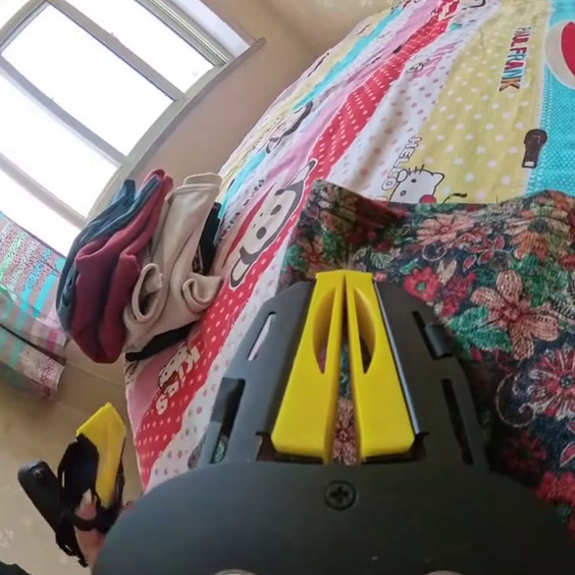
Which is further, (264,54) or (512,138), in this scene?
(264,54)

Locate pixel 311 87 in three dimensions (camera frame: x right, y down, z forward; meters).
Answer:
(0.052, -0.643, 0.753)

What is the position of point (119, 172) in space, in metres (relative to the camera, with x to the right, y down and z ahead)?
(-0.910, -0.585, 1.258)

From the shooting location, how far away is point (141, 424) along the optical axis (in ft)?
1.266

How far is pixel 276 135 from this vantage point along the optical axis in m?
0.668

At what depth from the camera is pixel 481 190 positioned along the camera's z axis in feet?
0.499

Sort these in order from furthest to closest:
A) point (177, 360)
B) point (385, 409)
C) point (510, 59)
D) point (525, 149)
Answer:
1. point (177, 360)
2. point (510, 59)
3. point (525, 149)
4. point (385, 409)

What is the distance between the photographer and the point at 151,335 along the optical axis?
0.439m

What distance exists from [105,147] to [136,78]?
1.489 feet

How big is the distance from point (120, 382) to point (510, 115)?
186.2 centimetres

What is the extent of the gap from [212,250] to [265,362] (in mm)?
469

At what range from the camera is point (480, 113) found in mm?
180

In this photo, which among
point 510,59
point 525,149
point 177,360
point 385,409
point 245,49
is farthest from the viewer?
point 245,49

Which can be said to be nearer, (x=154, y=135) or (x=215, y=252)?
(x=215, y=252)

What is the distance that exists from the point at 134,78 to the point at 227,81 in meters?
0.563

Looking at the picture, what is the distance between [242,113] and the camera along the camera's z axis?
1327 millimetres

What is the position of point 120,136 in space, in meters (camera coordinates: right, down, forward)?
(-0.952, -0.797, 1.252)

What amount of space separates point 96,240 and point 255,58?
152.7 centimetres

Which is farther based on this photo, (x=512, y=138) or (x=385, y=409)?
(x=512, y=138)

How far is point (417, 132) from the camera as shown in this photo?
0.234 m

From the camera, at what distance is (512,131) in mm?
146

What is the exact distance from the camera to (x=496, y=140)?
0.156 m

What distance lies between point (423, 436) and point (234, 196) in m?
0.633
